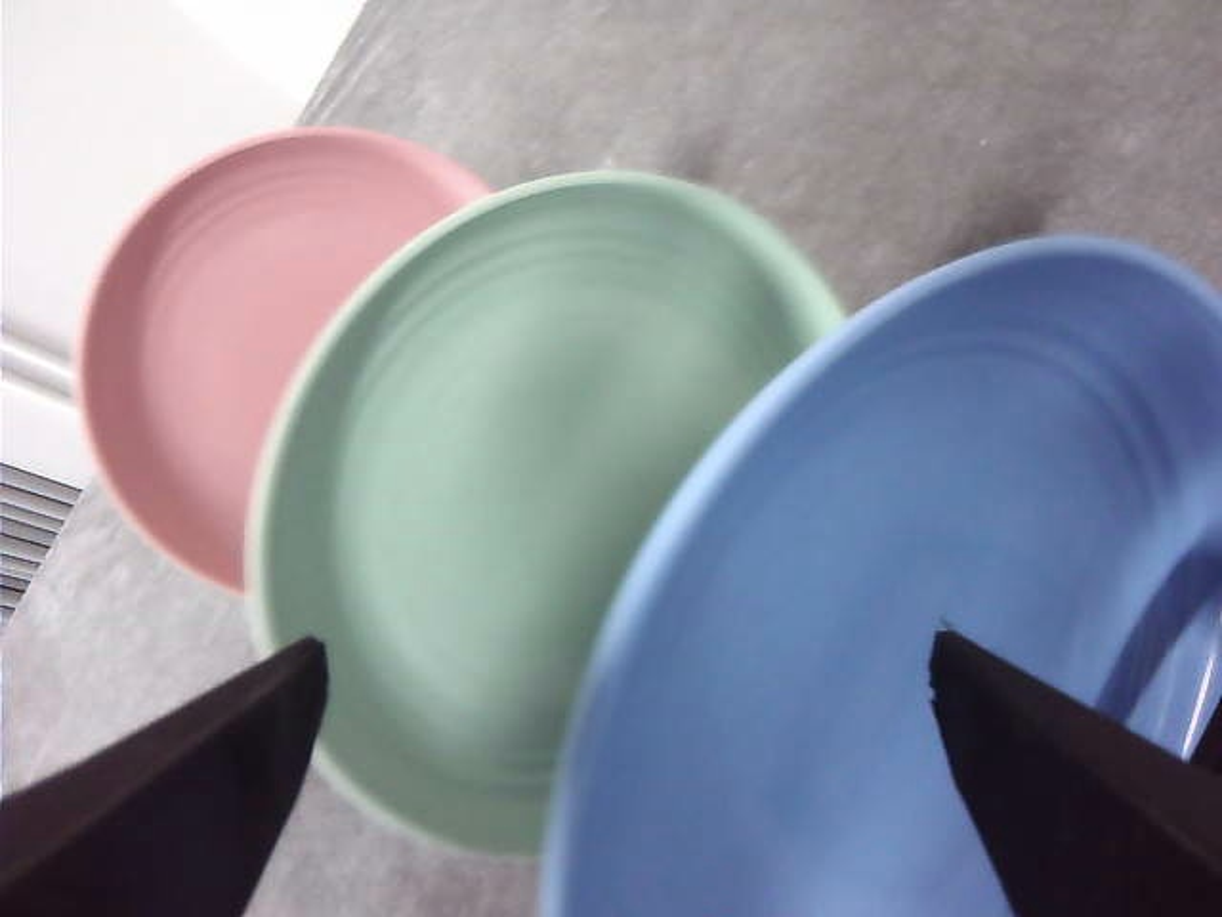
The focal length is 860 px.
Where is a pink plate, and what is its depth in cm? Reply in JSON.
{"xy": [230, 327], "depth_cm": 35.9}
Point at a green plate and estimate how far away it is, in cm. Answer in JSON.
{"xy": [480, 495], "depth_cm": 24.6}
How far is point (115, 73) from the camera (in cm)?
126.0
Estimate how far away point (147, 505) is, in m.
0.341
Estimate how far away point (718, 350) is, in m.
0.275
